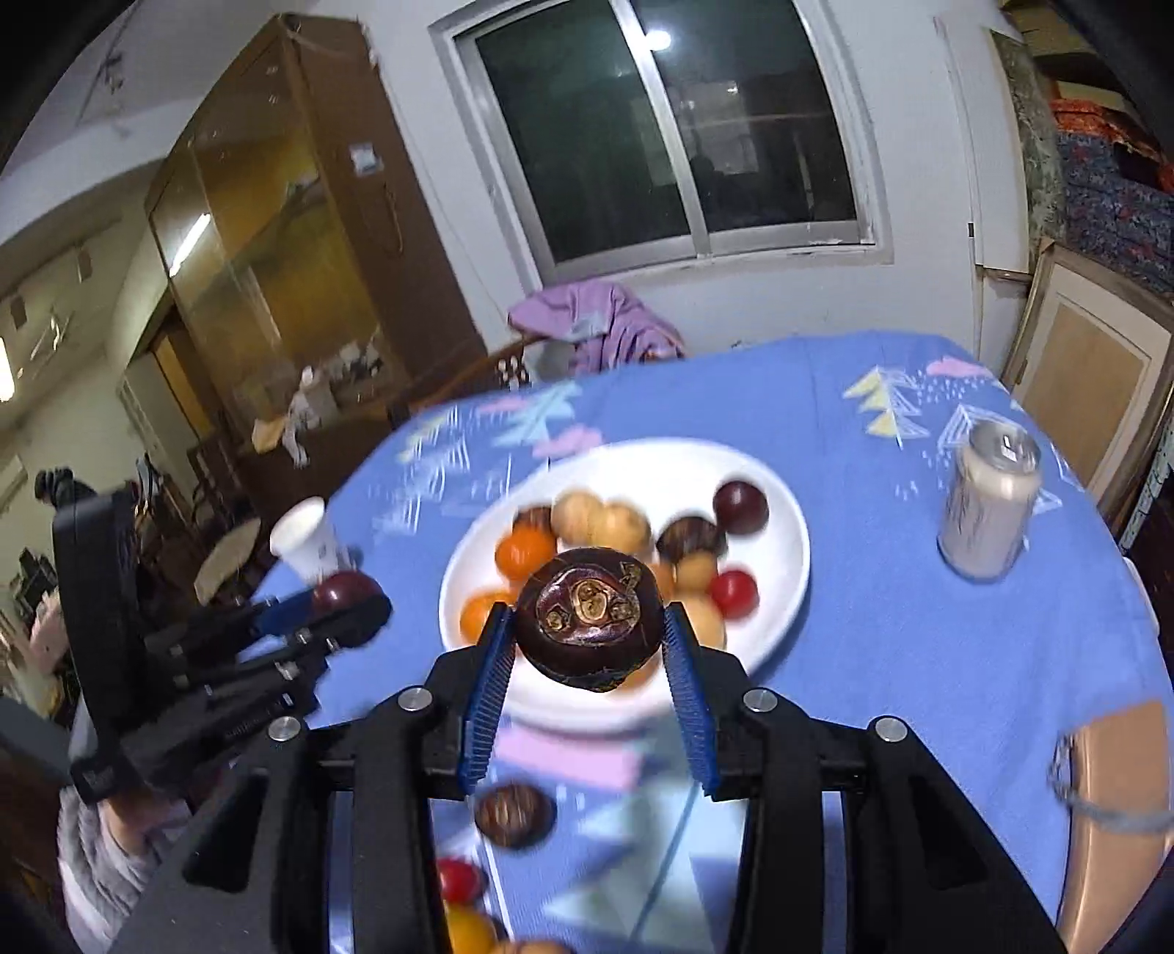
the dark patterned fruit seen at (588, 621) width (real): 1.6 inches.
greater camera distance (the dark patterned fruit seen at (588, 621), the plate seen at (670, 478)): The plate.
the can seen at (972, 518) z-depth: 7.8 inches.
